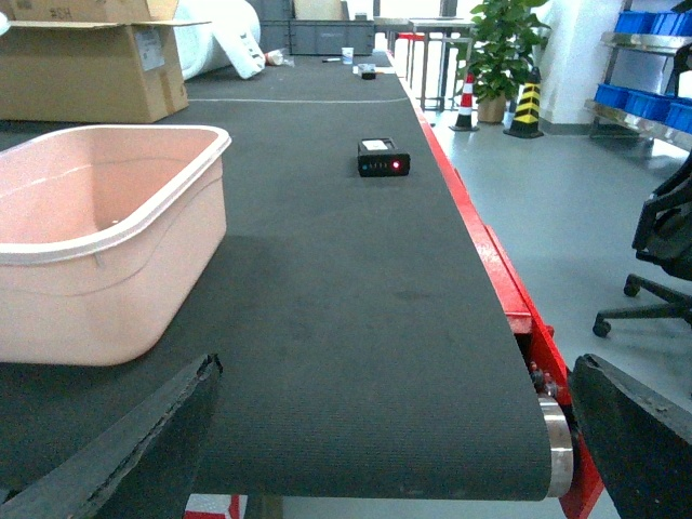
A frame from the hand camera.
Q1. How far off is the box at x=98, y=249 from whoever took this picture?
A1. ~30.8 cm

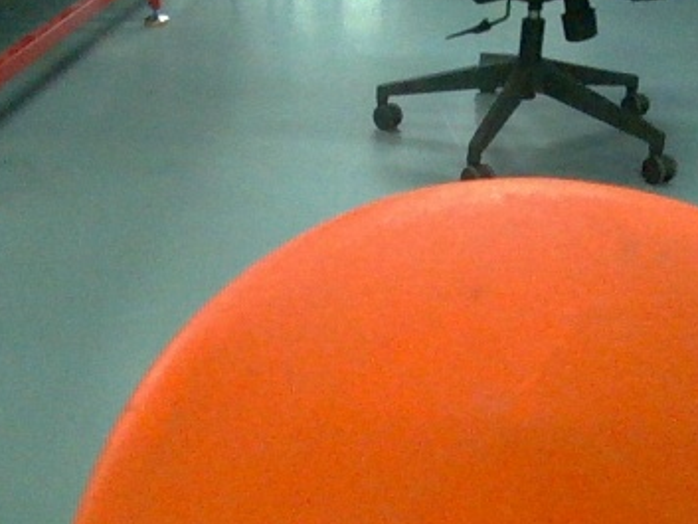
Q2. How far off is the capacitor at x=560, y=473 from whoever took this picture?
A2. ~8.0 cm

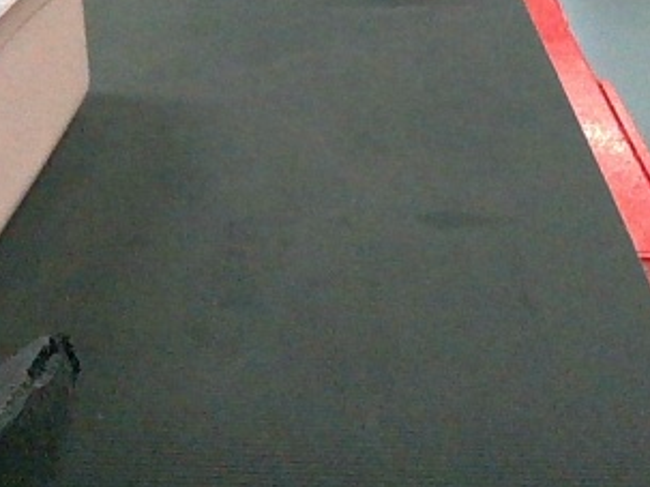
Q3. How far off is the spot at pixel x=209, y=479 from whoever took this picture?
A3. ~36.4 cm

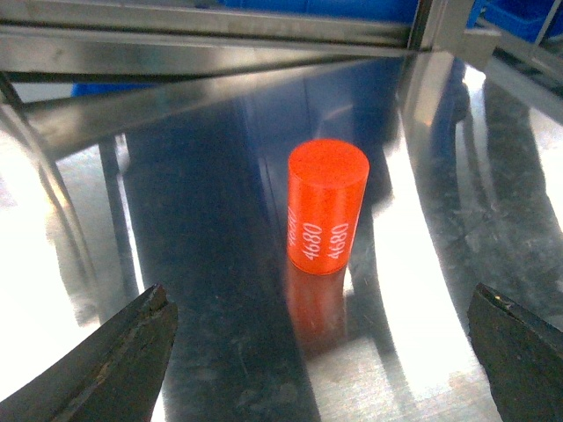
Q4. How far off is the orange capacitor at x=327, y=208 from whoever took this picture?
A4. ~20.8 cm

